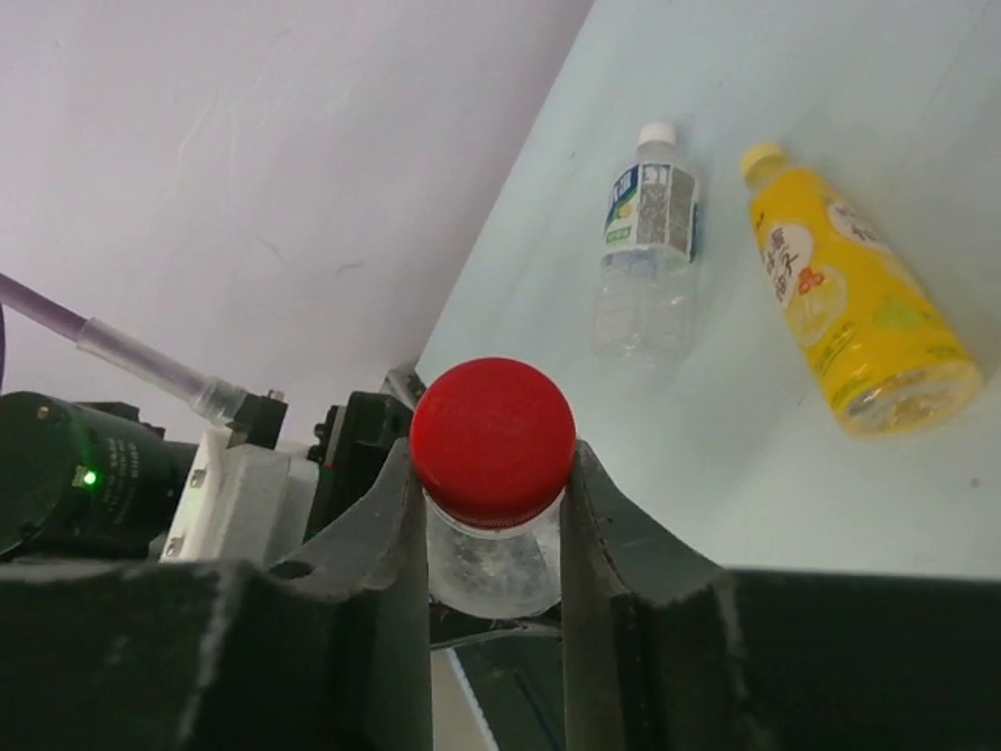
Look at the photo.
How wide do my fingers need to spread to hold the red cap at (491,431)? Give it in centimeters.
3.1
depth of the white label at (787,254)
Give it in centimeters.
36.3
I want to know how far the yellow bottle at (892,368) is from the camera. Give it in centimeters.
29.3
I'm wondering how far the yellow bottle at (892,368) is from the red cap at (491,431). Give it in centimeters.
26.0
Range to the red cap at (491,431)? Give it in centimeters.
11.5
